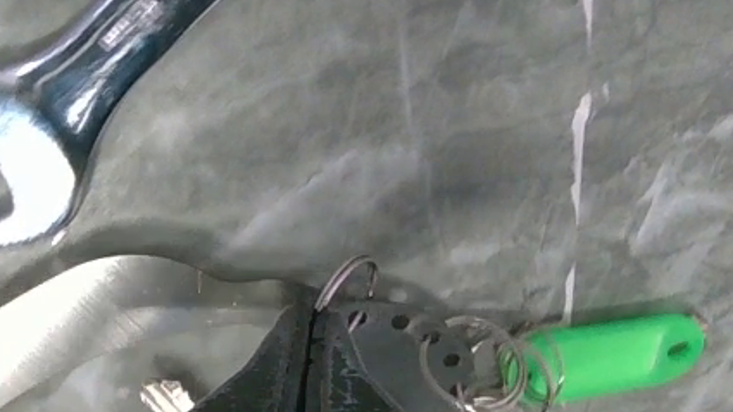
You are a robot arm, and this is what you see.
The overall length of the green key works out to 0.044 m.
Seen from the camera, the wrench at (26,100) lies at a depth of 0.134 m.
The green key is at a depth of 0.176 m.
